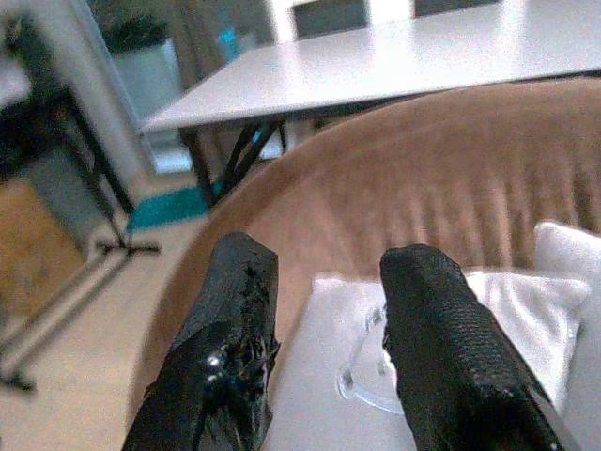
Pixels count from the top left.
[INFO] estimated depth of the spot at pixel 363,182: 47.2 centimetres
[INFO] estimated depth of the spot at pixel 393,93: 58.4 centimetres
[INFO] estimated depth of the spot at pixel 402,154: 47.5 centimetres
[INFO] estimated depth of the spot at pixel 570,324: 30.1 centimetres
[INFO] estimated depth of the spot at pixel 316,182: 47.4 centimetres
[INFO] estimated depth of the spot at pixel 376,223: 47.0 centimetres
